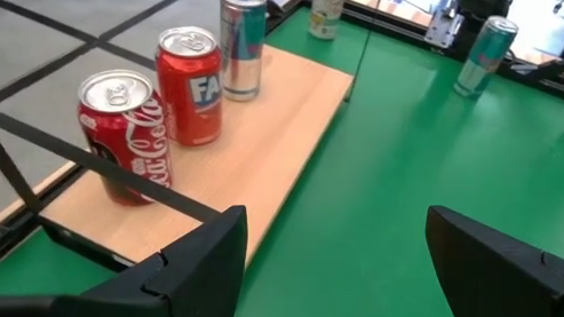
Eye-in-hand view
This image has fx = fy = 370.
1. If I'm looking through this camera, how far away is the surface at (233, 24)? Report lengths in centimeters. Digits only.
42.9
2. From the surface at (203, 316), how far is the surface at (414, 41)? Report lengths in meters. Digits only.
0.830
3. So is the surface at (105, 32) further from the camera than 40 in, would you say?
yes
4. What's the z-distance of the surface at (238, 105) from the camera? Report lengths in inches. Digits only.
19.9
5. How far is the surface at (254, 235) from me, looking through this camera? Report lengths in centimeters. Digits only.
38.2
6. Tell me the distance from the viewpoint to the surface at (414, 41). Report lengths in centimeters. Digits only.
79.1
